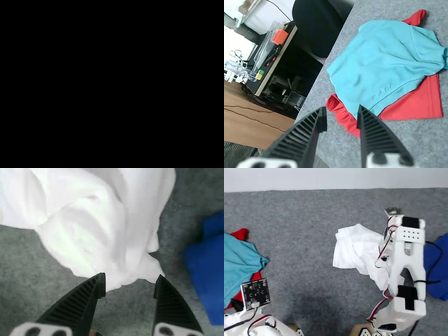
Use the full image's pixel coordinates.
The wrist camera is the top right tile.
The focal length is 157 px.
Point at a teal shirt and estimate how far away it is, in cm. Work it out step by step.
Position in the image: (388, 63)
Edges: (336, 93), (428, 30)
Size in pixels = sqrt((428 - 336)**2 + (93 - 30)**2) = 112 px
Actual size ~ 24.0 cm
Distance = focal length * actual size / size in pixels = 157 * 24.0 / 112 = 33.6 cm
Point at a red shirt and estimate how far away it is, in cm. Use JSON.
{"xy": [413, 105], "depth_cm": 29.0}
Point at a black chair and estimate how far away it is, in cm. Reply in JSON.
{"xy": [315, 24], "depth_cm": 79.0}
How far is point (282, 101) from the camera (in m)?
1.52
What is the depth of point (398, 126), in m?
0.29
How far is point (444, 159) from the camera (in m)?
0.23
